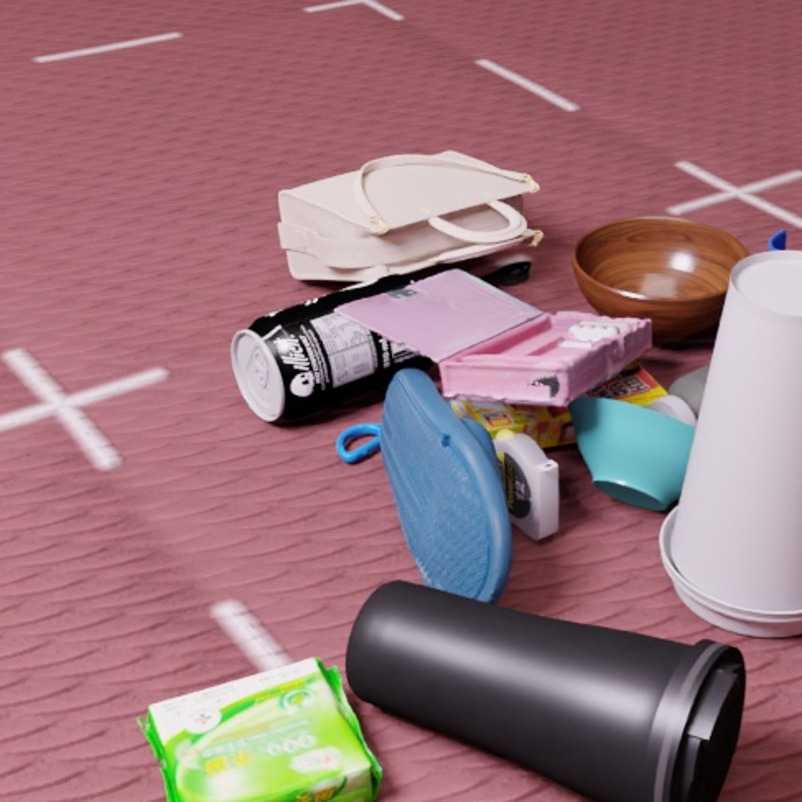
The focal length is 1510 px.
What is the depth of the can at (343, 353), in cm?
114.2
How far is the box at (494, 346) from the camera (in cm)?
108.9
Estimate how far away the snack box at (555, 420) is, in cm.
113.2
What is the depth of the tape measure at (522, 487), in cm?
101.9
